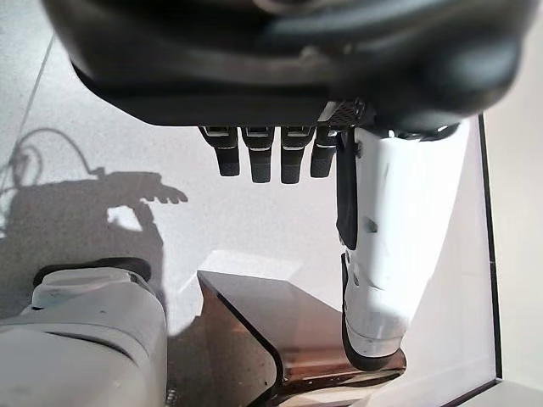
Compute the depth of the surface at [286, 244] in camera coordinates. 31.8 inches
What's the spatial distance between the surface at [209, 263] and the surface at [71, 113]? 16.8 inches
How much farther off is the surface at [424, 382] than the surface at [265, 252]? 12.6 inches
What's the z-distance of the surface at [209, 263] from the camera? 26.4 inches
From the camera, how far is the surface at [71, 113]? 21.8 inches
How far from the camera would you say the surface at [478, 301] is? 55.9 inches
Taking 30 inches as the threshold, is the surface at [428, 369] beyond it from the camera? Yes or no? yes
